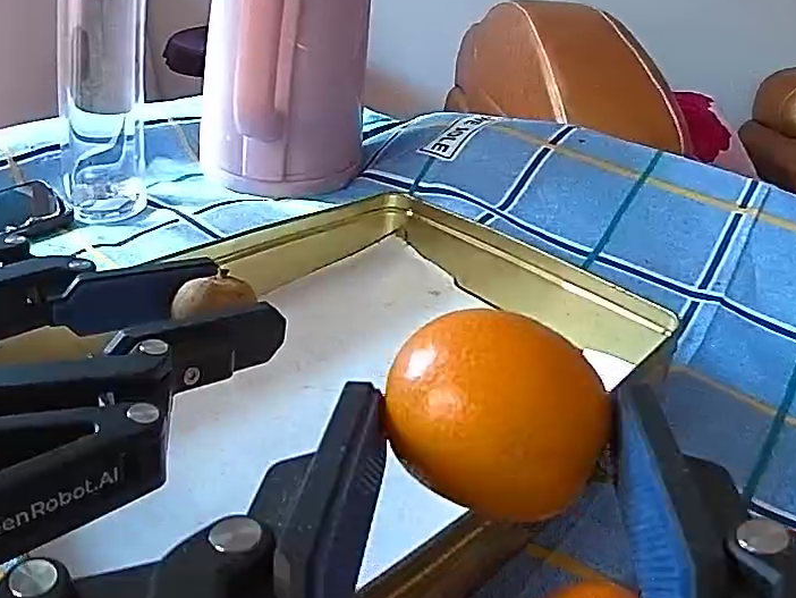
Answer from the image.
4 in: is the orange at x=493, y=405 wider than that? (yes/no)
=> No.
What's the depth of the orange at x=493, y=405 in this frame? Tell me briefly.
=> I'd estimate 4.1 in.
